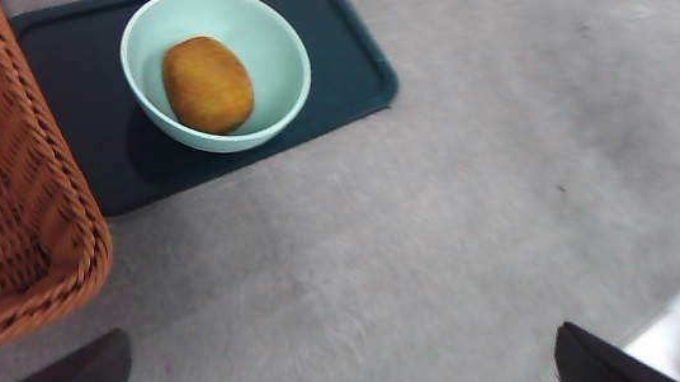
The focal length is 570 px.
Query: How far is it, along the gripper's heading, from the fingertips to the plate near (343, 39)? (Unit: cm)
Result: About 40.7 cm.
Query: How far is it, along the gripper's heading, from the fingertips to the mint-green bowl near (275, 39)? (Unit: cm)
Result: About 33.4 cm.
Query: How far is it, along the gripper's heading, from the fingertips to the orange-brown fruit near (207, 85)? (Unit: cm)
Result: About 28.4 cm.
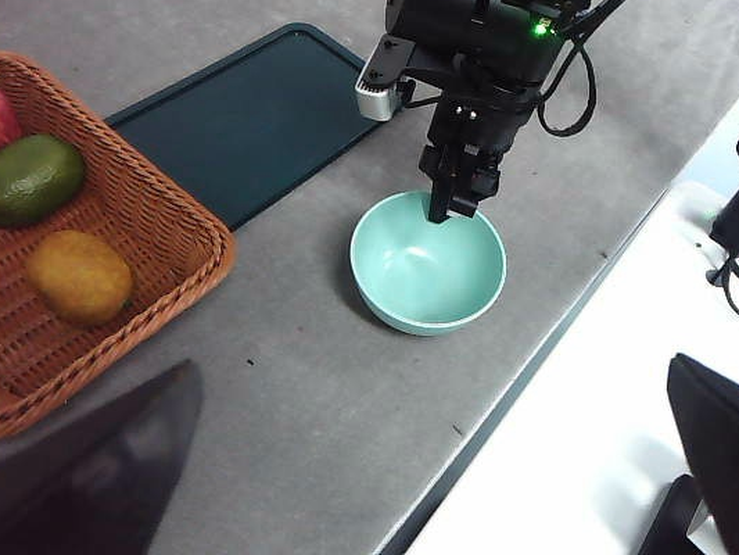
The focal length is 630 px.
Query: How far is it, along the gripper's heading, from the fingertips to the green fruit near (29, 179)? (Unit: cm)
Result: About 33.1 cm.
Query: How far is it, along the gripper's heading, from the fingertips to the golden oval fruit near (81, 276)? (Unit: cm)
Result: About 27.4 cm.
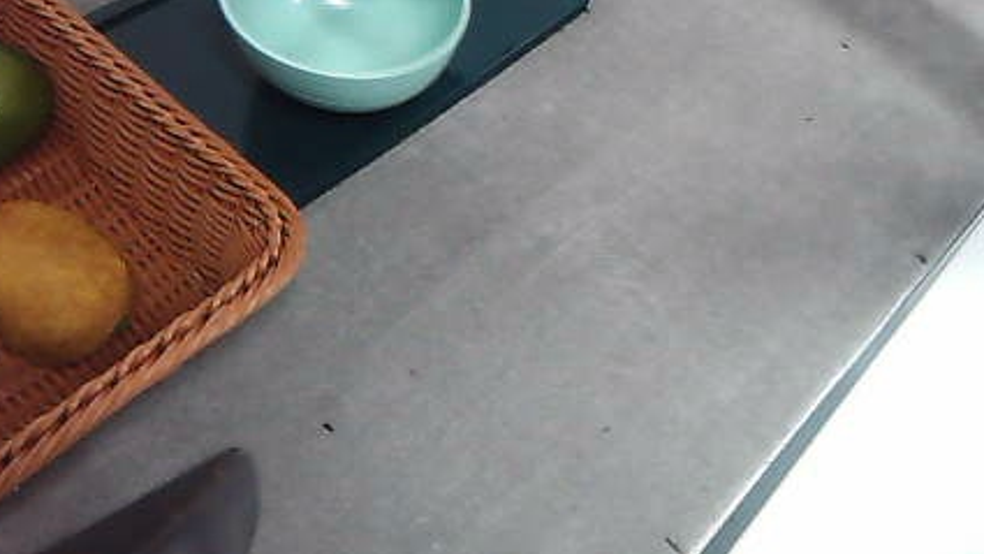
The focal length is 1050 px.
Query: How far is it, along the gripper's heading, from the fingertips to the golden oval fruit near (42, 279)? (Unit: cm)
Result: About 27.5 cm.
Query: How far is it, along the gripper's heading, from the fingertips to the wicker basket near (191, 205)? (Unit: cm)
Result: About 33.5 cm.
